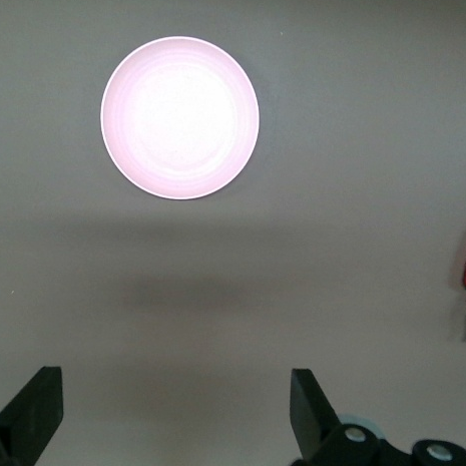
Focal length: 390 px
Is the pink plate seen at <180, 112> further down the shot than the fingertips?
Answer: no
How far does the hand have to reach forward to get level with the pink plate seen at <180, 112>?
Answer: 35.3 cm
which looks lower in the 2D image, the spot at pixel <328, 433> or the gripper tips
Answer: the spot at pixel <328, 433>
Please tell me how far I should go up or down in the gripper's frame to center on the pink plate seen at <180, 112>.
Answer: up by 18.3 cm
